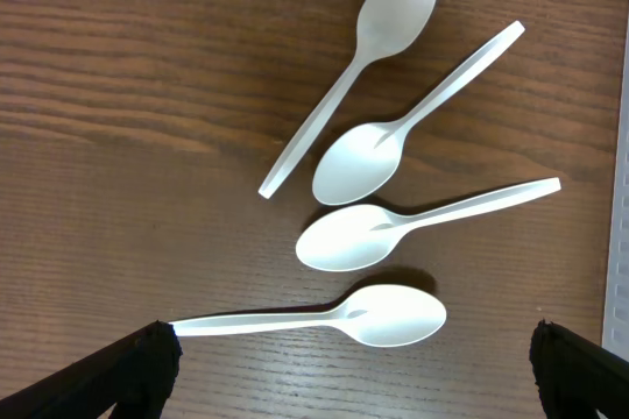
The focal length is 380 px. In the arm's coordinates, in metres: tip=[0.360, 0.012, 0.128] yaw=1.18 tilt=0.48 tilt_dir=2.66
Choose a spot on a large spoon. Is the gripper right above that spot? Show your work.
Large spoon: pixel (388, 315)
Where the gripper would land: (339, 272)
Offset right in the picture ≈ 0.029 m
Offset up in the picture ≈ -0.026 m
Picture right, in the arm's axes = (cos(yaw), sin(yaw)) = (cos(1.18), sin(1.18)) = (0.381, 0.925)
Picture up, in the arm's axes = (-sin(yaw), cos(yaw)) = (-0.925, 0.381)
Move = offset right · picture right + offset up · picture up = 0.029 · (0.381, 0.925) + (-0.026) · (-0.925, 0.381) = (0.035, 0.017) m
New position = tip + move = (0.360, 0.012) + (0.035, 0.017) = (0.395, 0.029) m
Length of the move = √(0.035² + 0.017²) = 0.039 m
Lined up (within 0.02 m)? 0.039 ≥ 0.02, so no
